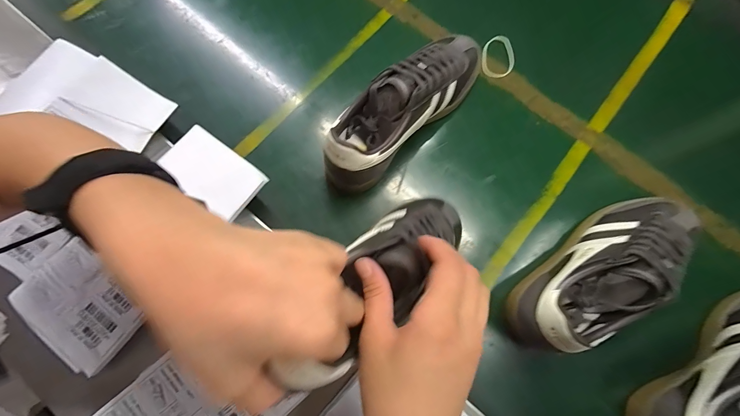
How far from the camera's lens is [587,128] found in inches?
17.55

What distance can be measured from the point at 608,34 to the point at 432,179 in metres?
0.637

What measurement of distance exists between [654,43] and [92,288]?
802mm

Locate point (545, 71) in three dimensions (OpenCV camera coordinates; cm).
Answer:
(43.9, -34.1, 79.9)

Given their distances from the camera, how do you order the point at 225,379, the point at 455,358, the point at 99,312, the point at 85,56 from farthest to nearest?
the point at 85,56 > the point at 99,312 > the point at 455,358 > the point at 225,379

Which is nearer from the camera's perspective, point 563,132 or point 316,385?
point 316,385

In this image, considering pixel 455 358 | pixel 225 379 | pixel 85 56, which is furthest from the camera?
pixel 85 56

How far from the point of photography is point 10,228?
345 mm

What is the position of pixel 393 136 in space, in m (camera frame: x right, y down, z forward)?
(0.026, -0.078, 0.349)

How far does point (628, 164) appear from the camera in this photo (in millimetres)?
423

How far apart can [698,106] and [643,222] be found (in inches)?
22.37

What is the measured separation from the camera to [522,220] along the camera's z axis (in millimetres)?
411

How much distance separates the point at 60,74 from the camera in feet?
1.271

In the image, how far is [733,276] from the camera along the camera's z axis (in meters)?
0.394

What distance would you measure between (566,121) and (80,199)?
524 millimetres

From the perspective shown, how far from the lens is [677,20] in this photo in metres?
0.496

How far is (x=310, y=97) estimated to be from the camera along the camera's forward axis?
1.464 feet

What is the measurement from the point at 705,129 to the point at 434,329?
0.882 meters

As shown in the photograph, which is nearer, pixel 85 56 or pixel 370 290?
pixel 370 290

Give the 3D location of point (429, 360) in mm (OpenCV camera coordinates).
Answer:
(33, 85, 178)

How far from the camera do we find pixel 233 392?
0.508 ft

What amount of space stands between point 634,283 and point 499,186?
0.175 metres

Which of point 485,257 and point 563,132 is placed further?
point 563,132
